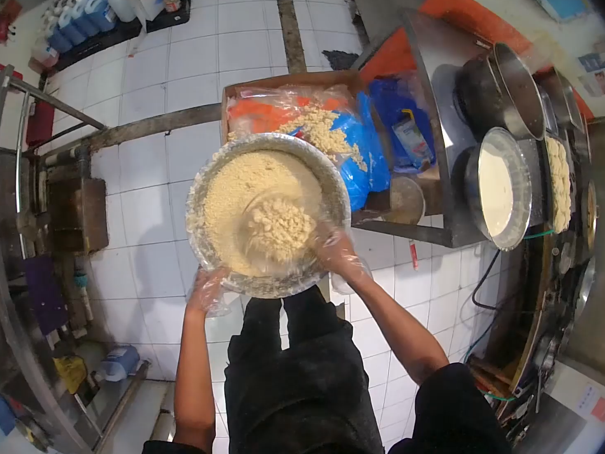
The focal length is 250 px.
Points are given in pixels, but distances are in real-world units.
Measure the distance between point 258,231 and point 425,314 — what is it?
1.554 metres

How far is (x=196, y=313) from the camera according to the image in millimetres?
449

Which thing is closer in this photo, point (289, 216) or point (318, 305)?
point (289, 216)

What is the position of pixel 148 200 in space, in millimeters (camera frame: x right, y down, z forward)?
(-813, -146, 1151)

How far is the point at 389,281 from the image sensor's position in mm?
1453

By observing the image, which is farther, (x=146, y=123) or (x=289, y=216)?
(x=146, y=123)

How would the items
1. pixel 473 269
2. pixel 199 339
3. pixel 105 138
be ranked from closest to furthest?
1. pixel 199 339
2. pixel 105 138
3. pixel 473 269

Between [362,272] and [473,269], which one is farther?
[473,269]

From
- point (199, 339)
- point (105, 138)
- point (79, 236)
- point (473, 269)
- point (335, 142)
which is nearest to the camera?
point (199, 339)

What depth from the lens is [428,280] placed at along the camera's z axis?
1535 millimetres

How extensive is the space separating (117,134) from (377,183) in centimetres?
144.5

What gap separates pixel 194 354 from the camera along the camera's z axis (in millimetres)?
405

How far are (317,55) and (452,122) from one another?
1.140m

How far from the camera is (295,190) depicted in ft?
1.890

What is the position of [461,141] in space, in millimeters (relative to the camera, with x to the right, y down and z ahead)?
(395, -207, 505)

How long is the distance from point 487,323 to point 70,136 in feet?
11.982

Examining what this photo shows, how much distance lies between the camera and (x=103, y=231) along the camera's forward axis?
42.64 inches

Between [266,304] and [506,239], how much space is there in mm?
947

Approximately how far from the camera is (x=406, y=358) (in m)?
0.368

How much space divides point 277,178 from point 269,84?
313 mm

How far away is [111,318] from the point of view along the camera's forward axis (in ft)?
3.705

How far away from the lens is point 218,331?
1.307m

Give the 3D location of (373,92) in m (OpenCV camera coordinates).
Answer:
(0.323, -0.586, 0.968)
